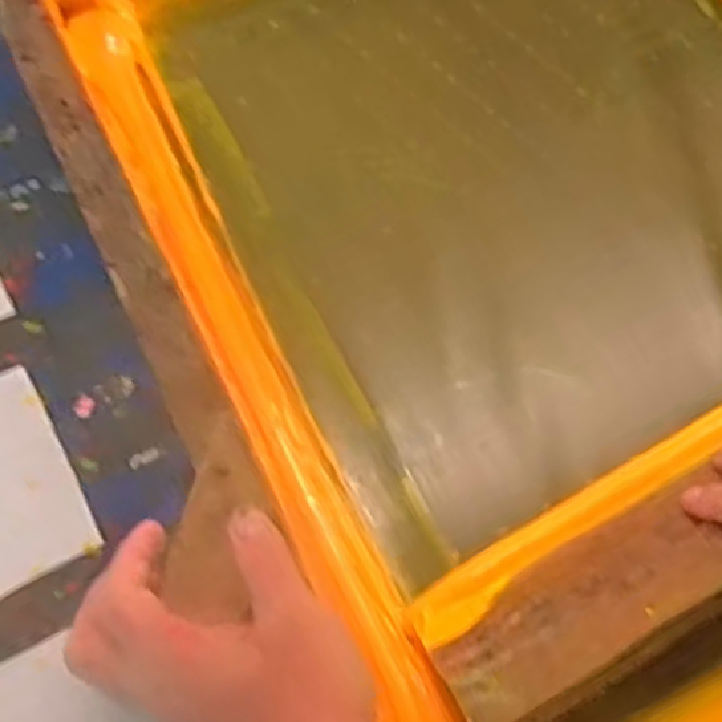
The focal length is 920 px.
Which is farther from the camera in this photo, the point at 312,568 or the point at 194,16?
the point at 194,16

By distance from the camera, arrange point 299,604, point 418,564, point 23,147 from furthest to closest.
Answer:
point 23,147 → point 418,564 → point 299,604

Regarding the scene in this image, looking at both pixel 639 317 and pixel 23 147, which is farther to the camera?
pixel 23 147

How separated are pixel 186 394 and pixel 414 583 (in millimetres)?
158

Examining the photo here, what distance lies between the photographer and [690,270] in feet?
1.831

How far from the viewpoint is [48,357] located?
595 millimetres

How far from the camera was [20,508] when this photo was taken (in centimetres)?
55.6

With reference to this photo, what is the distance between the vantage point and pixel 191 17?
684 mm

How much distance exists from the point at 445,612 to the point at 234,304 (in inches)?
9.21

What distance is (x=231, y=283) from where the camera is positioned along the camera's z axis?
60.0cm

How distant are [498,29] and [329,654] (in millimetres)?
449

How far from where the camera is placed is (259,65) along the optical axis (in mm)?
664

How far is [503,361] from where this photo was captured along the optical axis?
560 millimetres

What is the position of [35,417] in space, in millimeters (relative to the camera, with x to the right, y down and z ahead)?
(-181, 35, 577)

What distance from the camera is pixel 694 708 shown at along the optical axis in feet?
1.526

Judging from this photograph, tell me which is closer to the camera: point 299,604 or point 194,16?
point 299,604

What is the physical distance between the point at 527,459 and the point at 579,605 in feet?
0.385

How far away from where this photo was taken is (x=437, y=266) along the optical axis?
0.589 meters

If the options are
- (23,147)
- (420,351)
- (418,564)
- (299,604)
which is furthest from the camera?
(23,147)

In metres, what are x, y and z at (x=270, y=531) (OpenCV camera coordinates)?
(-0.039, 0.080, 0.437)

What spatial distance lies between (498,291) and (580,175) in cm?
9.7

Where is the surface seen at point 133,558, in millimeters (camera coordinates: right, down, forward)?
(-100, 91, 442)

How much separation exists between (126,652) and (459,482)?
0.199 meters
